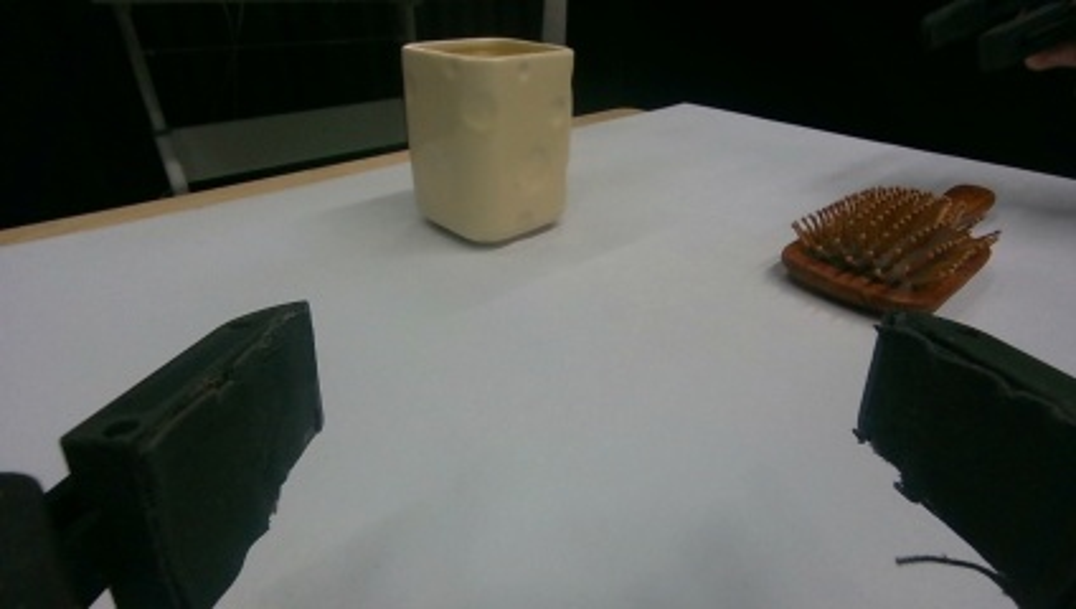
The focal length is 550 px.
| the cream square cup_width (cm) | 9.9 |
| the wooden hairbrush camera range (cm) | 28.9 |
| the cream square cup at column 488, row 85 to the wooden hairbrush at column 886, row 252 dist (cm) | 22.9 |
